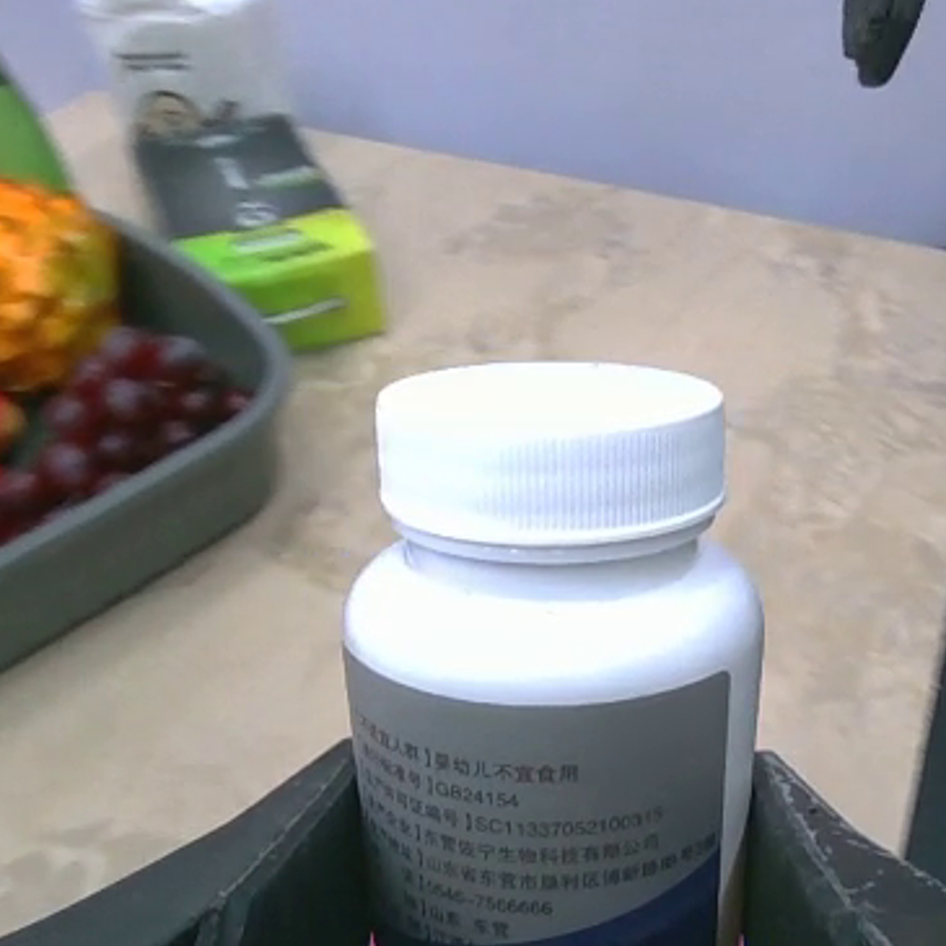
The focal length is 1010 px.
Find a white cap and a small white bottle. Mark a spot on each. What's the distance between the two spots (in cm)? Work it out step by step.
White cap: at (514, 454), depth ≈ 9.6 cm
Small white bottle: at (555, 644), depth ≈ 10.0 cm
Difference across the image ≈ 1.8 cm
Depth difference = 10.0 - 9.6 = 0.4 cm
Distance = √(difference across the image² + depth difference²) = √(1.8² + 0.4²) = 1.8 cm
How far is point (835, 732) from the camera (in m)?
0.391
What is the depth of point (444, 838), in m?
0.109
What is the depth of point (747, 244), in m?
0.635
